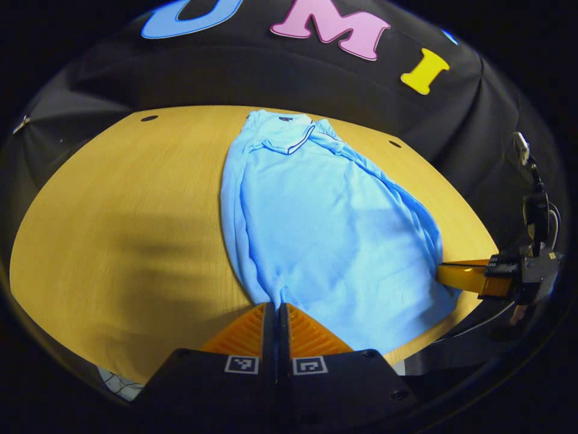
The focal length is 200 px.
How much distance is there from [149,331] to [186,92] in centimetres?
66.9

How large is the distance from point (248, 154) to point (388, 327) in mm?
321

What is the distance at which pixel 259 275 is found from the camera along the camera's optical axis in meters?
0.160

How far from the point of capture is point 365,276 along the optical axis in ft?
0.592

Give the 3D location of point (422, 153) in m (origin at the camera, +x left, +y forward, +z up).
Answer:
(-0.694, 0.782, 0.378)

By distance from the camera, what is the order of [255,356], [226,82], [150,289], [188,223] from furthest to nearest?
[226,82], [188,223], [150,289], [255,356]

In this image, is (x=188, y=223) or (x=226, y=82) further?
(x=226, y=82)

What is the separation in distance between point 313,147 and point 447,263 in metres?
0.324

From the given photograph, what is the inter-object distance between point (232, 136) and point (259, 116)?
15.8 cm

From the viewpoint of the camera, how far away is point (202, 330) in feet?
0.382

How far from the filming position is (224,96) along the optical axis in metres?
0.478

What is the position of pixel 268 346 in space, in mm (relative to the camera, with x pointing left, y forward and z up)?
(10, 81, -77)

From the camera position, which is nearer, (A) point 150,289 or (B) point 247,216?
(A) point 150,289

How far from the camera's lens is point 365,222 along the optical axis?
0.235 metres

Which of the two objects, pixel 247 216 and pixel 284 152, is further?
pixel 284 152

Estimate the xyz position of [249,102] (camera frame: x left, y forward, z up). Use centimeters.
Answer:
(12.4, 51.8, 42.3)

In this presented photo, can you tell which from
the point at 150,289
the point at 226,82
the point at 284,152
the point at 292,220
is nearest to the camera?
the point at 150,289

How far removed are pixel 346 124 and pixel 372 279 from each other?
62.5 centimetres

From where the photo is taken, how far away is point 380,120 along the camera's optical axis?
62.8cm

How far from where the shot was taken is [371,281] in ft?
0.588

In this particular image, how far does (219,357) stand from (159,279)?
0.370ft

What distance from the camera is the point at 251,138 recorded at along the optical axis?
0.328 metres

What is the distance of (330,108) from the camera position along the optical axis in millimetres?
575
